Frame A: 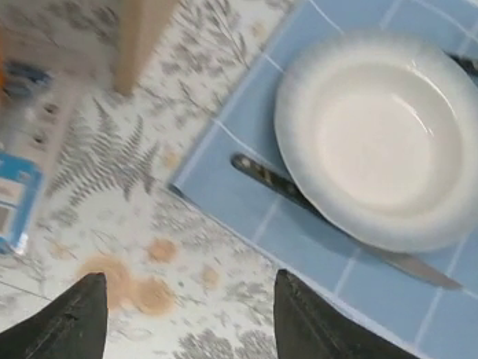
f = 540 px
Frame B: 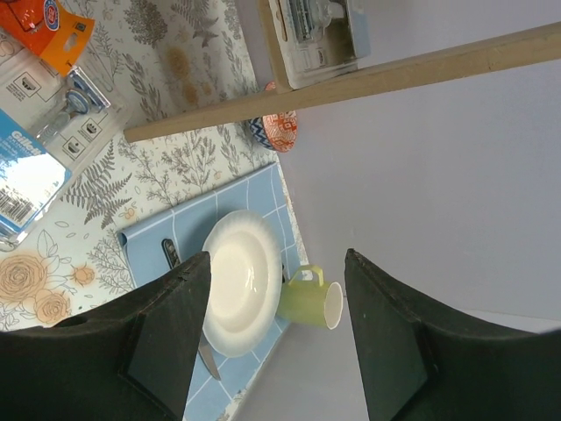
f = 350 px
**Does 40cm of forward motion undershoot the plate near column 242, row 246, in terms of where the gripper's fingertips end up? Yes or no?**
no

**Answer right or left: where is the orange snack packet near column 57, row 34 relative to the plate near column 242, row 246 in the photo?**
left

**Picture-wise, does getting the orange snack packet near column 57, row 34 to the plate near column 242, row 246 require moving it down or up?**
down

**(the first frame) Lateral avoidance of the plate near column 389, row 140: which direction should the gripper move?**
left

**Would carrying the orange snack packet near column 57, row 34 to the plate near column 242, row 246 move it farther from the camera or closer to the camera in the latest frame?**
farther

